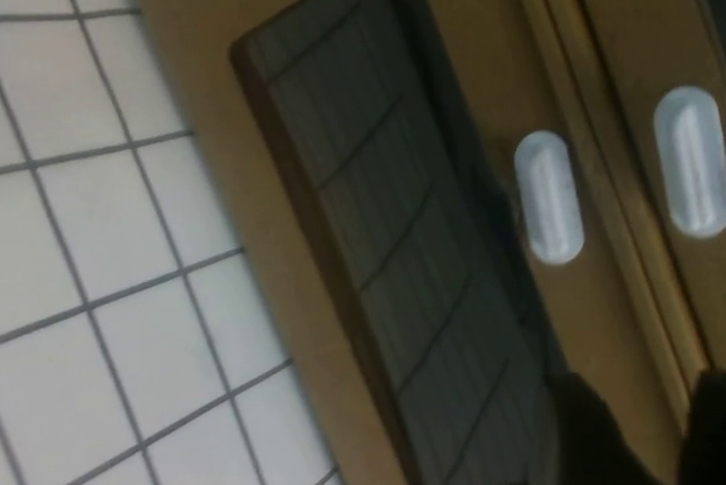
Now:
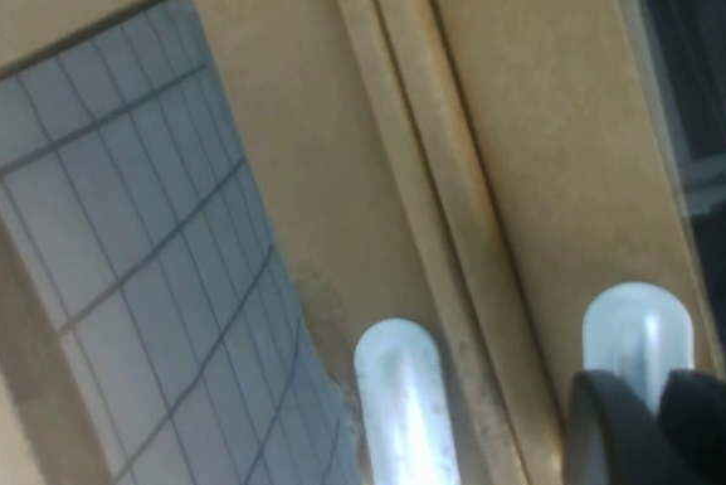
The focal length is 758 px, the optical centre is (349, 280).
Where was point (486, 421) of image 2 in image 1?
[599, 190]
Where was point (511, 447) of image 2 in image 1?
[615, 202]
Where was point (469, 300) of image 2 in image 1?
[584, 114]
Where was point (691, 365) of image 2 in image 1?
[720, 136]
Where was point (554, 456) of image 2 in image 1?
[642, 204]
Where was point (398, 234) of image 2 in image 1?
[537, 80]
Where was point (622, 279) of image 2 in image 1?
[675, 84]
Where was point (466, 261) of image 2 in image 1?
[581, 89]
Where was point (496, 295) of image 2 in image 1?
[601, 108]
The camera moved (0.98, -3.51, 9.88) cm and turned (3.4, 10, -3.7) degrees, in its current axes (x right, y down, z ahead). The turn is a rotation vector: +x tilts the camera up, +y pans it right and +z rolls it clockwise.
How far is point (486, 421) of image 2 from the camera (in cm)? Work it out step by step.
Match in image 1: (599, 190)
Lens distortion: small
Corrected for the turn = (599, 190) rotated by (-3.4, -10, 3.7) degrees = (462, 250)
Shift in y = 250 - 421 = -171 px
Pixels from centre = 250 - 280 = -30 px
Depth = (focal length * move down - pixels from centre * move ahead) / shift = (758 * (-3.51) - (-30) * 9.88) / (-171) = (-2660.58 - (-296.4)) / (-171) = -2364.18 / (-171) = 13.8 cm
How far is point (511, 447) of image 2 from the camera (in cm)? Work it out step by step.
Match in image 1: (615, 202)
Lens distortion: small
Corrected for the turn = (615, 202) rotated by (-3.4, -10, 3.7) degrees = (476, 262)
Shift in y = 262 - 447 = -185 px
Pixels from centre = 262 - 280 = -18 px
Depth = (focal length * move down - pixels from centre * move ahead) / shift = (758 * (-3.51) - (-18) * 9.88) / (-185) = (-2660.58 - (-177.84)) / (-185) = -2482.74 / (-185) = 13.4 cm
